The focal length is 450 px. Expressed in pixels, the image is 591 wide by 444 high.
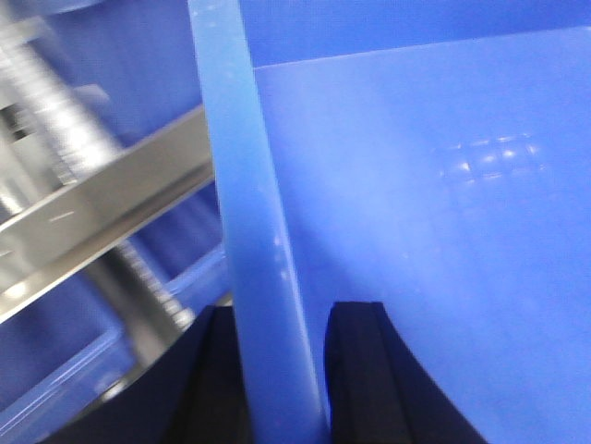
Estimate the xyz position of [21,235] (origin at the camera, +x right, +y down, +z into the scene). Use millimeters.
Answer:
(-220, 28, 384)

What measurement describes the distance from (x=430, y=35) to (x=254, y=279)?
0.995ft

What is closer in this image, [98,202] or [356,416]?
[356,416]

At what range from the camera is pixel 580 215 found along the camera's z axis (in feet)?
0.996

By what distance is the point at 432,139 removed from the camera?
30.8 centimetres

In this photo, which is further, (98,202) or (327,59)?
(98,202)

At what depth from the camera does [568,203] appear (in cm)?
30.4

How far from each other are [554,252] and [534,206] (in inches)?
1.21

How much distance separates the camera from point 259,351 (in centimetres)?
8.8

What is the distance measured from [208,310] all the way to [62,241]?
1.176ft

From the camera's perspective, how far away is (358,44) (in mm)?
329

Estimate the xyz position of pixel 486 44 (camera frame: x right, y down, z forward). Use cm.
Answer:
(15.5, -12.1, 35.4)

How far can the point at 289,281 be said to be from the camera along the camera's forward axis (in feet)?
0.322

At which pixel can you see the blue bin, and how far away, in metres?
(416, 231), 0.271 metres

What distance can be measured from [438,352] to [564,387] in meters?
0.074

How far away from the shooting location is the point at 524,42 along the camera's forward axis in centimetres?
35.8

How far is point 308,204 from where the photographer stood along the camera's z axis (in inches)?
11.34

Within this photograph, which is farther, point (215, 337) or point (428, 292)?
point (428, 292)
